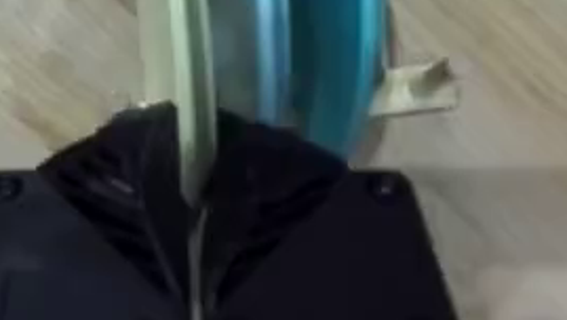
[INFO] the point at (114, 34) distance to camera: 29.5 centimeters
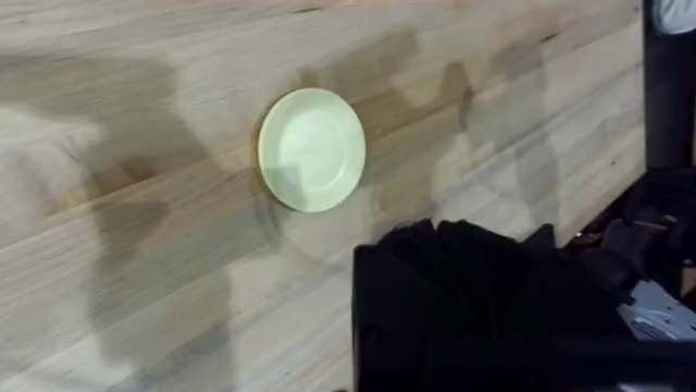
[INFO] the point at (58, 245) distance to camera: 27.2 centimeters
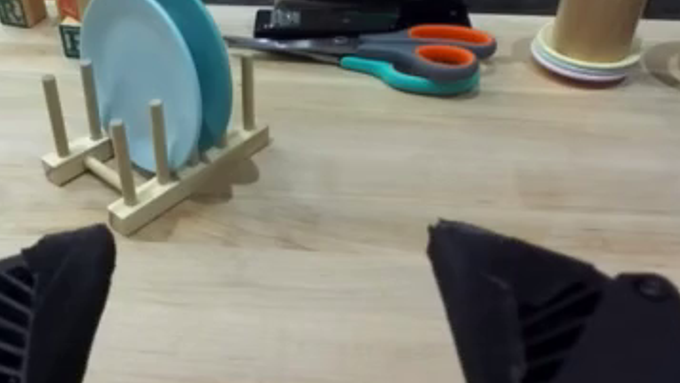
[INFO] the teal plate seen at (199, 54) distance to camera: 38.4 centimeters
